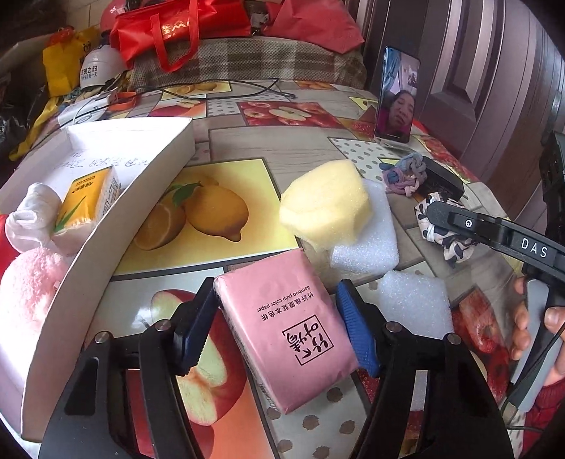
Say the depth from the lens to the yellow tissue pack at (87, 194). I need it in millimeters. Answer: about 120 mm
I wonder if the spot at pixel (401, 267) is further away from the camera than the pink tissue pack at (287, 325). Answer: yes
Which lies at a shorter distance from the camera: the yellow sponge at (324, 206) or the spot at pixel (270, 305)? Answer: the spot at pixel (270, 305)
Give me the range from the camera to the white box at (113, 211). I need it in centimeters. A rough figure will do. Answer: about 11 cm
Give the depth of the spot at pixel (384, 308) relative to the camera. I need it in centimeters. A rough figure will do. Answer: about 13 cm
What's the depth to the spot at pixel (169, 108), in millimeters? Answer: about 316 mm
